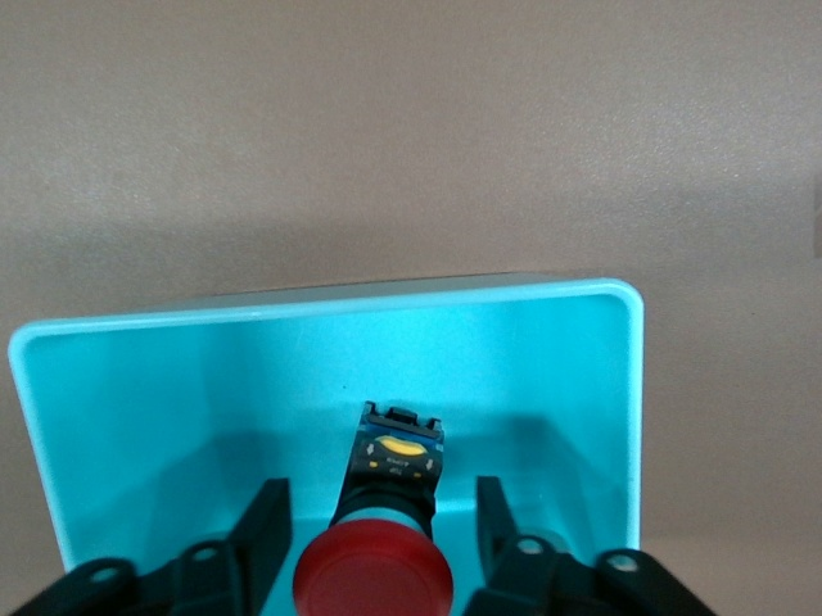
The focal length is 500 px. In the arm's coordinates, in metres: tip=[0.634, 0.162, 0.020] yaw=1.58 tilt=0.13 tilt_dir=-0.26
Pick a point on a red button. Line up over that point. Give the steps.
Red button: at (373, 576)
Going straight down, the gripper lands at: (390, 459)
Error right in the picture ≈ 0.003 m
Error up in the picture ≈ 0.014 m (measured parallel to the ground, though from here the point appears below the landing spot)
Picture right, in the arm's axes = (cos(yaw), sin(yaw)) = (cos(1.58), sin(1.58)) = (-0.009, 1.000)
Picture up, in the arm's axes = (-sin(yaw), cos(yaw)) = (-1.000, -0.009)
Move = error right · picture right + error up · picture up = 0.003 · (-0.009, 1.000) + 0.014 · (-1.000, -0.009) = (-0.014, 0.003) m
New position = tip + move = (0.634, 0.162) + (-0.014, 0.003) = (0.620, 0.165) m
Length of the move = √((-0.014)² + 0.003²) = 0.014 m
Lined up before moving (within 0.02 m)? 0.014 < 0.02, so yes
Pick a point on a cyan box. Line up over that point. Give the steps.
Cyan box: at (154, 385)
Going straight down, the gripper lands at: (390, 459)
Error right in the picture ≈ -0.072 m
Error up in the picture ≈ 0.042 m
Picture right, in the arm's axes = (cos(yaw), sin(yaw)) = (cos(1.58), sin(1.58)) = (-0.009, 1.000)
Picture up, in the arm's axes = (-sin(yaw), cos(yaw)) = (-1.000, -0.009)
Move = error right · picture right + error up · picture up = -0.072 · (-0.009, 1.000) + 0.042 · (-1.000, -0.009) = (-0.041, -0.072) m
New position = tip + move = (0.634, 0.162) + (-0.041, -0.072) = (0.593, 0.090) m
Length of the move = √((-0.041)² + (-0.072)²) = 0.083 m
Lined up before moving (within 0.02 m)? 0.083 ≥ 0.02, so no
